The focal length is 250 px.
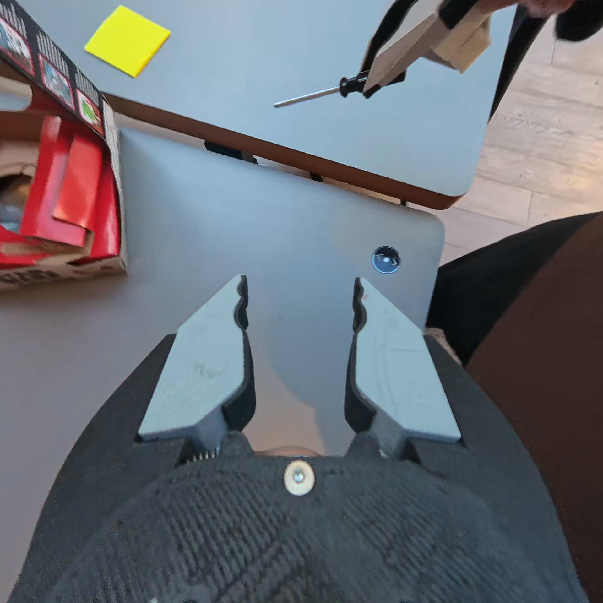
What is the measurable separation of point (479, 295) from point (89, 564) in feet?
1.216

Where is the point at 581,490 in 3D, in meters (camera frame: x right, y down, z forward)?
(0.177, 0.119, 0.160)

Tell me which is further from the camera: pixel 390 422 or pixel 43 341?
pixel 43 341

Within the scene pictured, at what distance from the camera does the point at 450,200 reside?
0.303 m

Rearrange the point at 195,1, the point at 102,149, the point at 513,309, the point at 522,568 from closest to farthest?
the point at 522,568 → the point at 513,309 → the point at 102,149 → the point at 195,1

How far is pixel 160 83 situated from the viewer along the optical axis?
31.6 centimetres

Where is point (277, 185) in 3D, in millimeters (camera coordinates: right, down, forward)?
(-31, -149, 326)

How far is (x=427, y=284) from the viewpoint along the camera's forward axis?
0.305m

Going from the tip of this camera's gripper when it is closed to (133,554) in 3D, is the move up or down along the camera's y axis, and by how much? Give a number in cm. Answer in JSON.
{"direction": "down", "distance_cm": 5.6}

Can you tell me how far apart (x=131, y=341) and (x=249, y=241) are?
184 millimetres

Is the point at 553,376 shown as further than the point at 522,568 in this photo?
Yes

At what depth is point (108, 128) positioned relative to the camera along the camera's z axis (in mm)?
276

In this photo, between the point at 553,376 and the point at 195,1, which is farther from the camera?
the point at 195,1

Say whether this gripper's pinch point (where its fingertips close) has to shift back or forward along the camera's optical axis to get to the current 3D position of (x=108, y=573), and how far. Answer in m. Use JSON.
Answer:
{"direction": "back", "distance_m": 0.113}

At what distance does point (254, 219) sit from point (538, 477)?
0.320 m

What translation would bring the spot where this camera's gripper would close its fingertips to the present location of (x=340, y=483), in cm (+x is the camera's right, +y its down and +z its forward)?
(0.8, 5.0, -10.3)

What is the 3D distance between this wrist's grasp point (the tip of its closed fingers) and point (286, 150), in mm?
230

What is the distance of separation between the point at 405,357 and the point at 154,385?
77mm

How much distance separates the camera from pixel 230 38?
326 millimetres

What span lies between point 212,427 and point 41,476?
14.72 inches

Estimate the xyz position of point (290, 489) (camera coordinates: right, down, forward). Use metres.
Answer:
(-0.002, 0.037, 0.050)

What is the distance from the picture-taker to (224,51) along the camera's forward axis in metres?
0.323

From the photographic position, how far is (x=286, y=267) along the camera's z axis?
31.1 cm

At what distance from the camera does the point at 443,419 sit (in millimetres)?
64

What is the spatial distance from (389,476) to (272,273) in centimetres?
27.4

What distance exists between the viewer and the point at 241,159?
13.69 inches

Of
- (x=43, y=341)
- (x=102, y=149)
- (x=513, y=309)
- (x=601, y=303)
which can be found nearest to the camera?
(x=601, y=303)
